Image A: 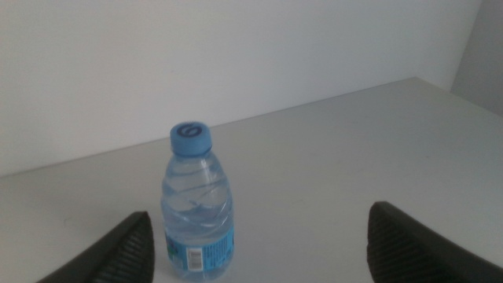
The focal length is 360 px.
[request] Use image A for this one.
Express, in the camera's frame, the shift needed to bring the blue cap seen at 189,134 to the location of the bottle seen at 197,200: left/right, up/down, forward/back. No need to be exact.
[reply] right 0 cm, down 5 cm and forward 2 cm
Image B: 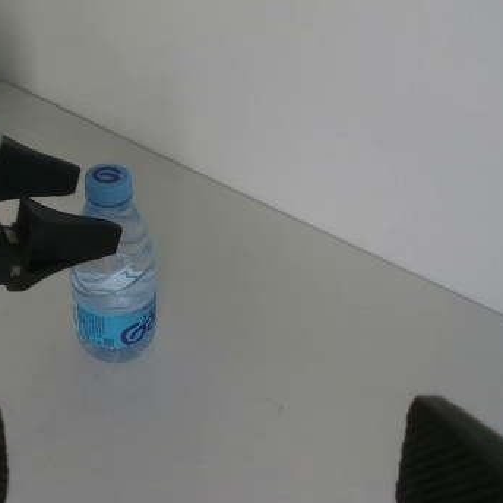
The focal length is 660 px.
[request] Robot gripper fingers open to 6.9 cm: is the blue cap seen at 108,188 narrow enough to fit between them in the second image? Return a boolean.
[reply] true
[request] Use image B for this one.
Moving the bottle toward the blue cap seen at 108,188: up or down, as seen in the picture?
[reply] up
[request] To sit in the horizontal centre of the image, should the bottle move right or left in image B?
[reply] right
